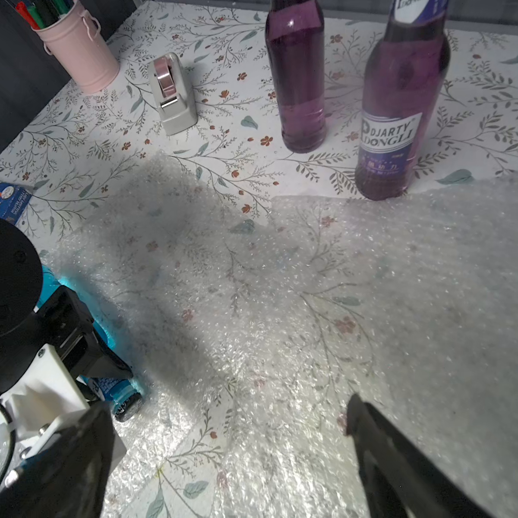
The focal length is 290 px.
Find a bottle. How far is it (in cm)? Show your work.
Pixel: (408, 63)
Endpoints: (363, 84), (434, 108)
Size in pixels = sqrt((434 - 363)**2 + (108 - 84)**2) = 75 px
True size ~ 5.3 cm
Distance = focal length * true size / size in pixels = 290 * 5.3 / 75 = 20.5 cm
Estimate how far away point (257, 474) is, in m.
0.244
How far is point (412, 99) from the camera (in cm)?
20.3
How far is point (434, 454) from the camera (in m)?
0.216
